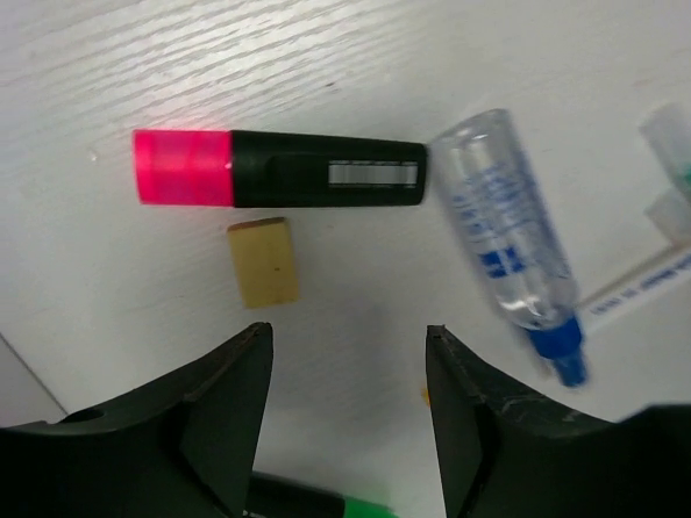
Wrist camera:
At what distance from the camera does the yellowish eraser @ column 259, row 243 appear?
17.3 cm
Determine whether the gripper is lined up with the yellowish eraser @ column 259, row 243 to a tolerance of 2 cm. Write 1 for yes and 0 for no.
0
